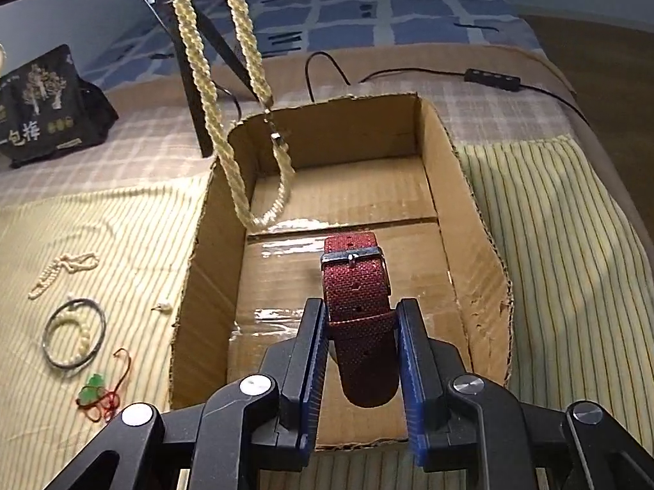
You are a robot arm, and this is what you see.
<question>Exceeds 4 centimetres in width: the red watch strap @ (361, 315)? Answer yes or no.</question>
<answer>No</answer>
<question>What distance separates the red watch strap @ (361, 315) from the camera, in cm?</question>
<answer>From the viewpoint of this photo, the red watch strap @ (361, 315) is 10.9 centimetres away.</answer>
